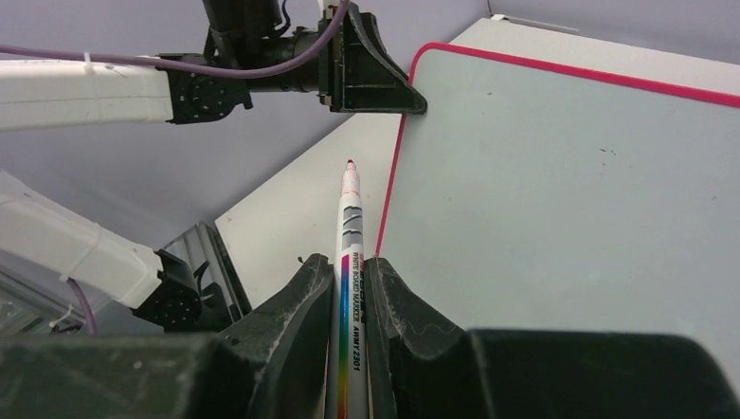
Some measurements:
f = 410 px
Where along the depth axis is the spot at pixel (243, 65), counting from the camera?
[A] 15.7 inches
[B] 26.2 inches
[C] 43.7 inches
[A]
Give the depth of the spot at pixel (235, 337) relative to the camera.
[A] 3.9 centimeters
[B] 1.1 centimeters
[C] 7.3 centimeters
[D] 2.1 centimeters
[C]
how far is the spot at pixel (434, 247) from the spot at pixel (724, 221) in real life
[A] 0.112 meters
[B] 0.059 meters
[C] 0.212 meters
[C]
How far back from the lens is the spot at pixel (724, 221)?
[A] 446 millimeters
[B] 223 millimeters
[B]
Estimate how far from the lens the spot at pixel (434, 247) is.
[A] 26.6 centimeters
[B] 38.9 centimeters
[B]
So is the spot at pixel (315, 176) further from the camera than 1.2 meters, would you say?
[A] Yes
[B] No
[B]
